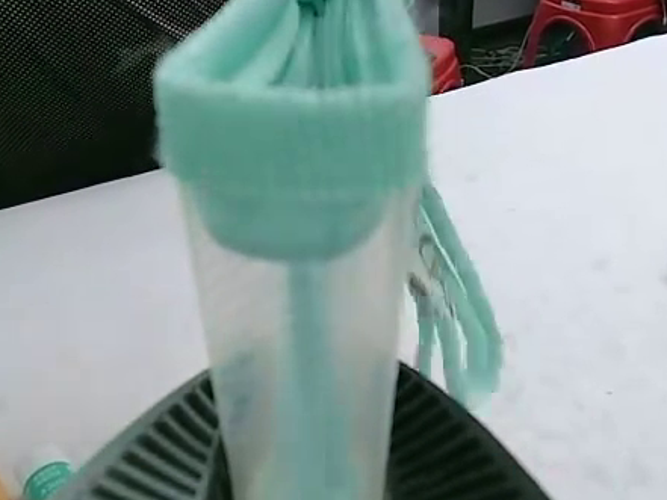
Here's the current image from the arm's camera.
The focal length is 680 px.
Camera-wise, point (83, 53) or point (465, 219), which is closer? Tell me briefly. Point (465, 219).
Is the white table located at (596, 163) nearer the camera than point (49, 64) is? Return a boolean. True
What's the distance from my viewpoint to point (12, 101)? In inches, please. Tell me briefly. 25 inches.
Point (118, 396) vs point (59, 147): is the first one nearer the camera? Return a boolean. True
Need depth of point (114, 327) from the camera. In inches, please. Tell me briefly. Approximately 14 inches.
